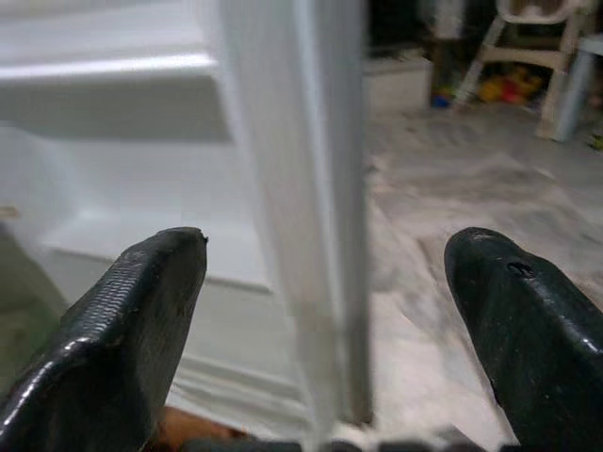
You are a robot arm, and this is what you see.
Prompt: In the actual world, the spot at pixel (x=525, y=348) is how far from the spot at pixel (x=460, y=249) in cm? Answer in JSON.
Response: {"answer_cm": 3.2}

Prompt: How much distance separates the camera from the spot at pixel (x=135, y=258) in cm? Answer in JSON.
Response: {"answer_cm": 8.2}

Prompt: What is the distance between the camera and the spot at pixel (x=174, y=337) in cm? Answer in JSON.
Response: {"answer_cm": 8.2}

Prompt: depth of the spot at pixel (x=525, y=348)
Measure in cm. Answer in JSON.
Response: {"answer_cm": 6.8}

